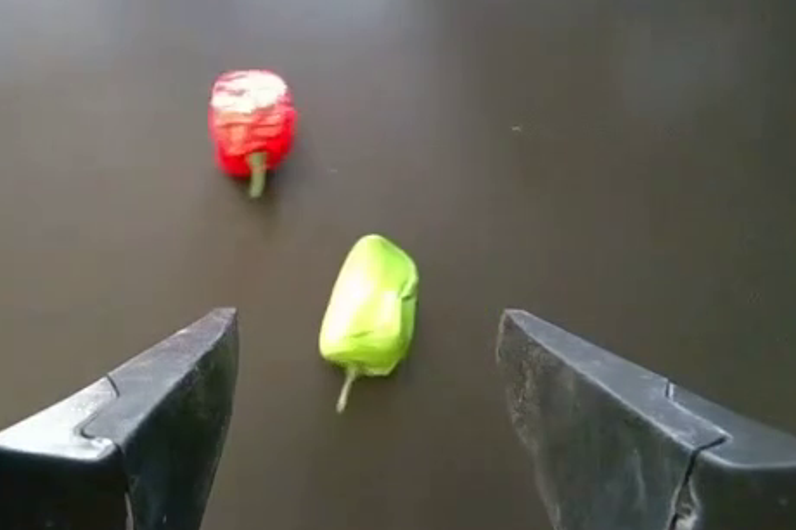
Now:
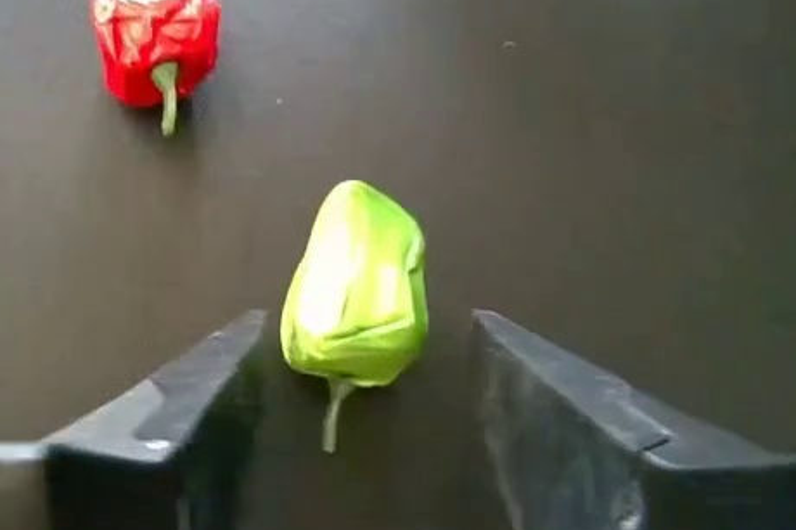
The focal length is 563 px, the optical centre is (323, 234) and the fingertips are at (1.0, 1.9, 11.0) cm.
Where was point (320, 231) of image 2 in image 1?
[347, 269]
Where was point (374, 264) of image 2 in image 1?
[379, 292]
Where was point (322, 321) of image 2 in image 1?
[338, 329]
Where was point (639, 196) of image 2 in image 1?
[622, 247]
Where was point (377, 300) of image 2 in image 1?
[378, 315]
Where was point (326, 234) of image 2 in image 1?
[350, 271]
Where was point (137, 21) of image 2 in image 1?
[240, 125]
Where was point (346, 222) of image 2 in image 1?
[364, 263]
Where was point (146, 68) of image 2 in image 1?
[244, 156]
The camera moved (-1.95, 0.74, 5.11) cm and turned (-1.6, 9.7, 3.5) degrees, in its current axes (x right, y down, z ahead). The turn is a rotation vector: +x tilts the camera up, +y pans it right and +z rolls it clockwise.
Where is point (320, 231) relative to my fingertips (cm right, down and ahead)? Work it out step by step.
In image 1: (347, 269)
Lens distortion: small
Corrected for the turn = (347, 269) rotated by (1.6, -9.7, -3.5) degrees = (253, 255)
Parallax in x = 253 − 320 = -67 px
Pixels from centre = 253 − 323 = -70 px
Depth = (focal length × move right − pixels from centre × move ahead) / parallax = (563 × (-1.95) − (-70) × 5.11) / (-67) = (-1097.85 − (-357.7)) / (-67) = -740.15 / (-67) = 11.0 cm
Right of the camera = (x − centre x) × depth / focal length = (320 − 323) × 11.0 / 563 = -0.1 cm
Down from the camera = (y − centre y) × depth / focal length = (231 − 234) × 11.0 / 563 = -0.1 cm
From the fingertips = (right, down, depth) − fingertips = (-0.1, -0.1, 11.0) − (1.0, 1.9, 11.0) = (-1.1, -2.0, 0.0) cm
Between the fingers? no
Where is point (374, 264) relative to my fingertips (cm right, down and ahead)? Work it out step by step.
In image 1: (379, 292)
Lens distortion: small
Corrected for the turn = (379, 292) rotated by (1.6, -9.7, -3.5) degrees = (286, 275)
Parallax in x = 286 − 374 = -88 px
Pixels from centre = 286 − 323 = -37 px
Depth = (focal length × move right − pixels from centre × move ahead) / parallax = (563 × (-1.95) − (-37) × 5.11) / (-88) = (-1097.85 − (-189.07)) / (-88) = -908.78 / (-88) = 10.3 cm
Right of the camera = (x − centre x) × depth / focal length = (374 − 323) × 10.3 / 563 = 0.9 cm
Down from the camera = (y − centre y) × depth / focal length = (264 − 234) × 10.3 / 563 = 0.5 cm
From the fingertips = (right, down, depth) − fingertips = (0.9, 0.5, 10.3) − (1.0, 1.9, 11.0) = (-0.1, -1.4, -0.7) cm
Between the fingers? maybe
